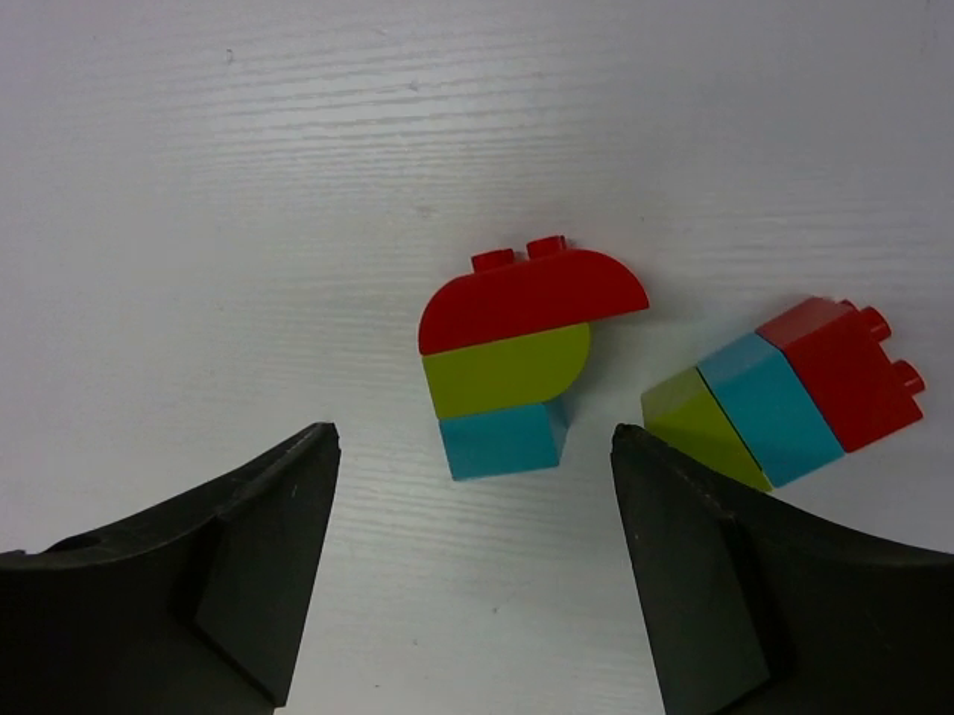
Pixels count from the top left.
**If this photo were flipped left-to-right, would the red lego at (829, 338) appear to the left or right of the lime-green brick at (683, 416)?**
left

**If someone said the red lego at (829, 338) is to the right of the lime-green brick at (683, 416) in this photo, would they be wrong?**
no

